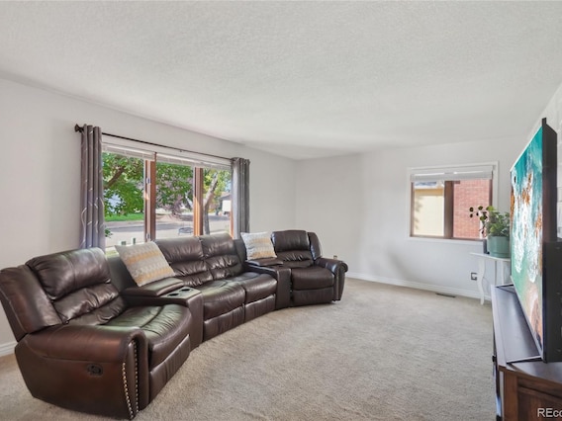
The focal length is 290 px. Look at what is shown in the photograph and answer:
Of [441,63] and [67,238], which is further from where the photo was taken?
[67,238]

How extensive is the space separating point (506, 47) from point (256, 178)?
4138 mm

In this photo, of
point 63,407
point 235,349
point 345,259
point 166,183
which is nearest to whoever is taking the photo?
point 63,407

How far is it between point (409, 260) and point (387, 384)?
3.28 meters

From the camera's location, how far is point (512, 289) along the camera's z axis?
237 centimetres

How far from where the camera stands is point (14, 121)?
2735mm

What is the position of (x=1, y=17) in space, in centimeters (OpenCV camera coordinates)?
(-165, -114, 177)

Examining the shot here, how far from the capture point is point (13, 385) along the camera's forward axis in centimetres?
222

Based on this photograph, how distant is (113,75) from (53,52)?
42 centimetres

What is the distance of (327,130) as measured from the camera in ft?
13.5

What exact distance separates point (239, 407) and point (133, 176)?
3012mm

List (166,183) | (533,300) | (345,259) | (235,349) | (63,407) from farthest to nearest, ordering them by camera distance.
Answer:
(345,259), (166,183), (235,349), (63,407), (533,300)

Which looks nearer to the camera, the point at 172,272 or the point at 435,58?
the point at 435,58

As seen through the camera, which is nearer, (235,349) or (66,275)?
(66,275)

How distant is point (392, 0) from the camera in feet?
5.01

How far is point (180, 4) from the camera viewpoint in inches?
63.6

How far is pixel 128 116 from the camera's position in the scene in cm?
358

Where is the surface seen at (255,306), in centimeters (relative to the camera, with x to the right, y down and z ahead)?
(-30, 117, 357)

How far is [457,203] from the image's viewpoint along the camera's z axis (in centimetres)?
479

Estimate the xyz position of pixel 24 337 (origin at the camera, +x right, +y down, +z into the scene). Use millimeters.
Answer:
(-1650, 818, 1920)

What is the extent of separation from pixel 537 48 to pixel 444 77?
59 centimetres

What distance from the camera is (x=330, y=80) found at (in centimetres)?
251

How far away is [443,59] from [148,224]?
3643mm
